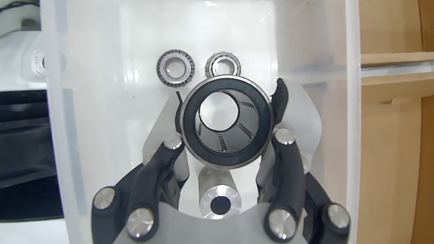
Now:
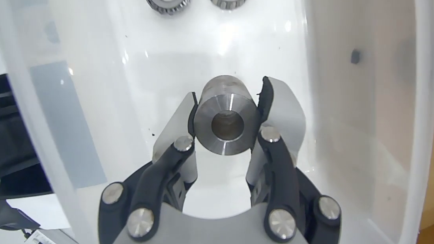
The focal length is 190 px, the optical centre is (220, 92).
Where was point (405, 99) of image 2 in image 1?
[339, 183]
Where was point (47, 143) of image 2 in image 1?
[73, 199]
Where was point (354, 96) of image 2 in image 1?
[308, 170]
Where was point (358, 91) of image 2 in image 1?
[311, 168]
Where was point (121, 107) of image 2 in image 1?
[116, 155]
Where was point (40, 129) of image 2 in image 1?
[69, 188]
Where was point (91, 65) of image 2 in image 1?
[97, 116]
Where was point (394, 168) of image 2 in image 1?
hidden
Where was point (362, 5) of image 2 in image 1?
[315, 108]
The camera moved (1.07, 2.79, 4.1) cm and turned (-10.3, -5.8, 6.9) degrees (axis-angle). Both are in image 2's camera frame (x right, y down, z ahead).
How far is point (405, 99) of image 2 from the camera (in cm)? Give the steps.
Same point in image 1: (339, 183)
Lens distortion: too large to triangulate
Depth ≈ 9.2 cm
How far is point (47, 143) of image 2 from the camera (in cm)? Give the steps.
Same point in image 1: (73, 199)
Lens distortion: too large to triangulate
Depth ≈ 8.1 cm
